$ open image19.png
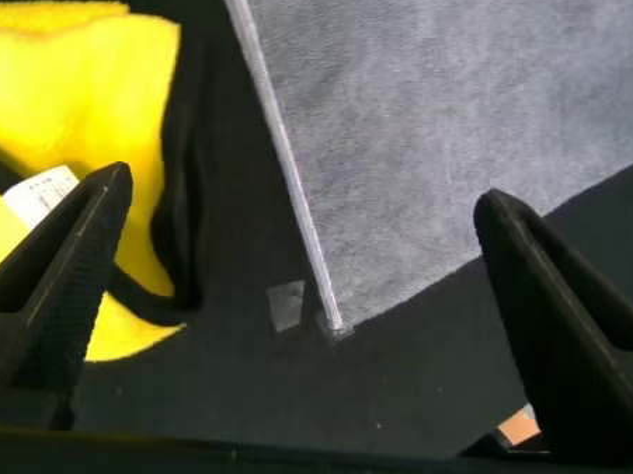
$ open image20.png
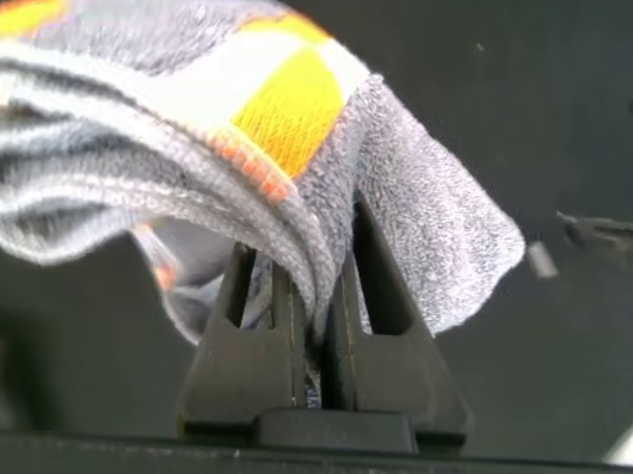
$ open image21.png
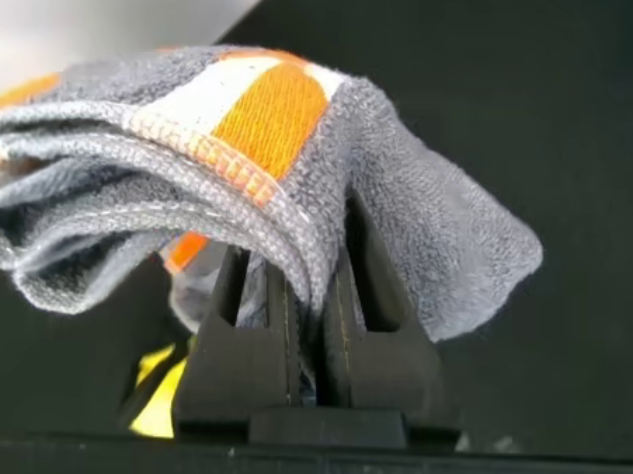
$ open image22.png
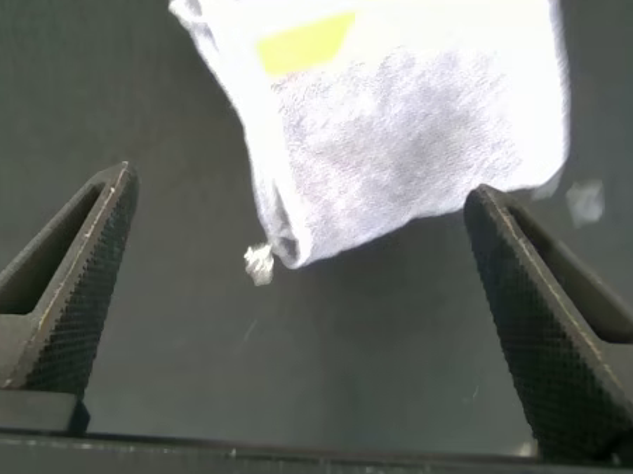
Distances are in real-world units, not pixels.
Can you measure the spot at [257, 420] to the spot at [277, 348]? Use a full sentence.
The estimated distance from the spot at [277, 348] to the spot at [257, 420] is 6.1 cm.
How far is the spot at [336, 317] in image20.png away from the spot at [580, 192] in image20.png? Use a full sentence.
The vector from the spot at [336, 317] in image20.png to the spot at [580, 192] in image20.png has a length of 37.2 cm.
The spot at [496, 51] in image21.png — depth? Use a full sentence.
Seen from the camera, the spot at [496, 51] in image21.png lies at a depth of 40.4 cm.
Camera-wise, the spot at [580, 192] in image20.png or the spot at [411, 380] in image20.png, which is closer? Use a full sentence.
Of the spot at [580, 192] in image20.png and the spot at [411, 380] in image20.png, the lower depth value goes to the spot at [411, 380] in image20.png.
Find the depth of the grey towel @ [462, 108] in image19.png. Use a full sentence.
As far as I can tell, the grey towel @ [462, 108] in image19.png is 25.4 cm from the camera.
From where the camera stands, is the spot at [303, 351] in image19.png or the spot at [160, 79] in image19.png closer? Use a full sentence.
Looking at the spot at [303, 351] in image19.png and the spot at [160, 79] in image19.png, what sits nearer the lens is the spot at [160, 79] in image19.png.
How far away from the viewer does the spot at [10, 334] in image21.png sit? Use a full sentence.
The distance between the lens and the spot at [10, 334] in image21.png is 35.9 cm.
